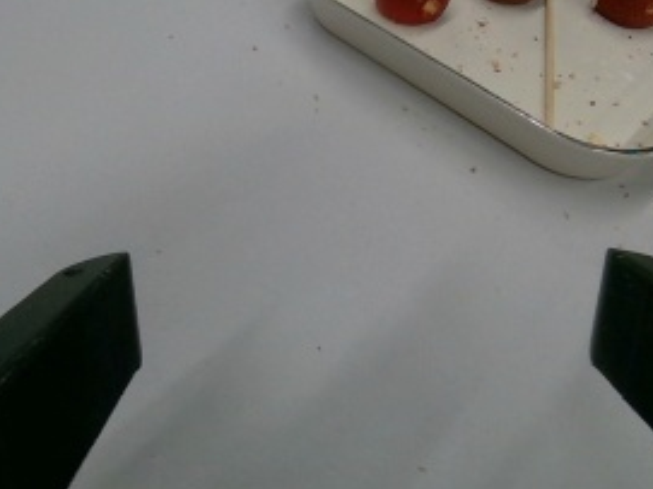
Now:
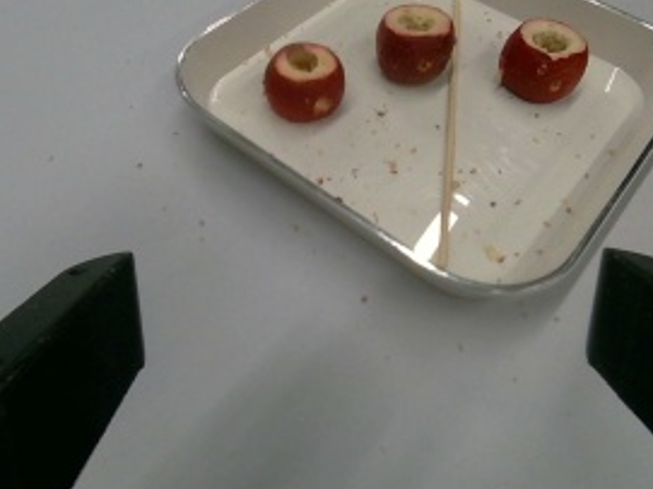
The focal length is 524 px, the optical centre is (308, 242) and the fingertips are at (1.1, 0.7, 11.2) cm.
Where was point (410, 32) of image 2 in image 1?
out of view
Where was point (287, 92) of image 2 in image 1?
out of view
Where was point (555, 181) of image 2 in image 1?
[651, 91]
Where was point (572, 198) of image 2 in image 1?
out of view
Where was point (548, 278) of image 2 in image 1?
[650, 150]
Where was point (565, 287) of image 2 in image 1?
out of view
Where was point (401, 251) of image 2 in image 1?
[511, 110]
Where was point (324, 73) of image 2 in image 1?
out of view
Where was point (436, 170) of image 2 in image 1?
[537, 72]
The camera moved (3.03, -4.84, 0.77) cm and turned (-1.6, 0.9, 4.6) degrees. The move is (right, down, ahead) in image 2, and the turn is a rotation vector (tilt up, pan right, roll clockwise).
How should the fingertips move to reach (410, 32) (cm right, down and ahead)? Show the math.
Match in image 1: out of view, so can't triangulate
Depth by eye ≈ 18.9 cm
Right of the camera = (x - centre x) * depth / focal length = (410 - 308) * 18.9 / 524 = 3.7 cm
Down from the camera = (y - centre y) * depth / focal length = (32 - 242) * 18.9 / 524 = -7.6 cm
From the fingertips = (right, down, depth) - fingertips = (3.7, -7.6, 18.9) - (1.1, 0.7, 11.2) = (2.6, -8.3, 7.7) cm
Is that point where the fingertips would close? no
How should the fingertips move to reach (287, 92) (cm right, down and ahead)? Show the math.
Match in image 1: out of view, so can't triangulate
Depth by eye ≈ 18.0 cm
Right of the camera = (x - centre x) * depth / focal length = (287 - 308) * 18.0 / 524 = -0.7 cm
Down from the camera = (y - centre y) * depth / focal length = (92 - 242) * 18.0 / 524 = -5.2 cm
From the fingertips = (right, down, depth) - fingertips = (-0.7, -5.2, 18.0) - (1.1, 0.7, 11.2) = (-1.8, -5.9, 6.8) cm
Is that point where the fingertips would close? no
